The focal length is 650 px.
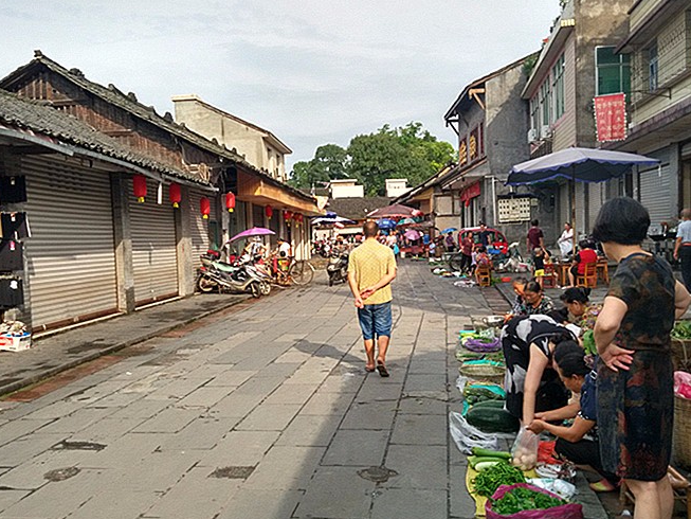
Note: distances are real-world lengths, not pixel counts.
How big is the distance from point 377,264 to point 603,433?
4.27 meters

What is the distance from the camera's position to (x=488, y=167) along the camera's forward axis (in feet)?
85.7

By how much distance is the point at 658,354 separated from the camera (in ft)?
8.98

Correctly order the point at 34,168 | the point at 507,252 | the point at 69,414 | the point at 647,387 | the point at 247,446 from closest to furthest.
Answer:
1. the point at 647,387
2. the point at 247,446
3. the point at 69,414
4. the point at 34,168
5. the point at 507,252

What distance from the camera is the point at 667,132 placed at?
13.9 metres

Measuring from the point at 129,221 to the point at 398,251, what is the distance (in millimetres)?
23389

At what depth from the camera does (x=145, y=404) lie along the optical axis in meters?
6.11

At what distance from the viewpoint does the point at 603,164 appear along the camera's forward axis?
38.7ft

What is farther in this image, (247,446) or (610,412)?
(247,446)

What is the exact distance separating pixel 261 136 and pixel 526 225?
1271 cm

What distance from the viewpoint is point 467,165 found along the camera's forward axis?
30.1m

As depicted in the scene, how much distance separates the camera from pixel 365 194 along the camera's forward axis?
220 ft

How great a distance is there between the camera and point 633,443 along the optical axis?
2737 millimetres

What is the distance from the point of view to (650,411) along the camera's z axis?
2.72 meters

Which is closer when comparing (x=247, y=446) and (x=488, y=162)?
(x=247, y=446)

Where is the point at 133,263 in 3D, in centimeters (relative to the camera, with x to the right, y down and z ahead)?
(-432, 8, 1337)

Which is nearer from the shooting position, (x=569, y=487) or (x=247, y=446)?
(x=569, y=487)

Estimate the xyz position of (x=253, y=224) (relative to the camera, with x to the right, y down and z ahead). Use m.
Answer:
(-3.43, -1.32, 24.39)

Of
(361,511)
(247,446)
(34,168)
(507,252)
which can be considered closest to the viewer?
(361,511)

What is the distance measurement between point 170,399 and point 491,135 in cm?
2211

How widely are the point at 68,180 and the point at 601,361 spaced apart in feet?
32.8

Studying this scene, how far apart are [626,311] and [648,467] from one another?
66cm

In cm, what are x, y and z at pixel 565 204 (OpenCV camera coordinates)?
(727, -180, 2168)
